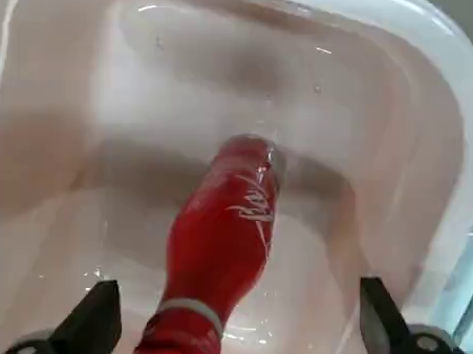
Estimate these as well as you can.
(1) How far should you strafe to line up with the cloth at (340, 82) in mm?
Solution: I don't see the cloth anywhere in the frame.
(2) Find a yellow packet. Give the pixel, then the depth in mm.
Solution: I can't see the yellow packet here.
